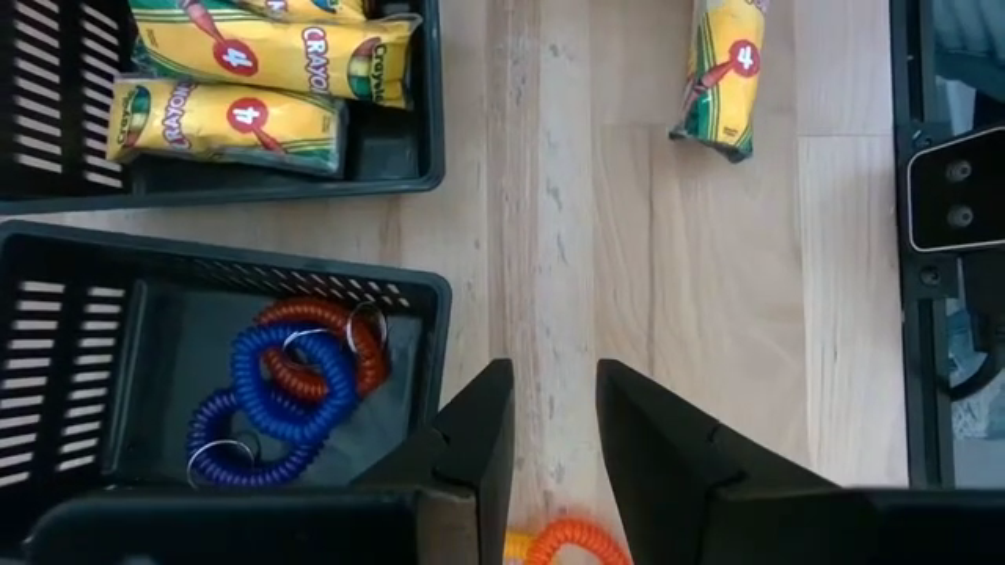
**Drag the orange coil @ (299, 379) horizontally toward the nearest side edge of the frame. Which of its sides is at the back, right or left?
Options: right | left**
right

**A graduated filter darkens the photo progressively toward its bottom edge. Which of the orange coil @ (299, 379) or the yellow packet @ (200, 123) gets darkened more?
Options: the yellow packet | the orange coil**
the orange coil

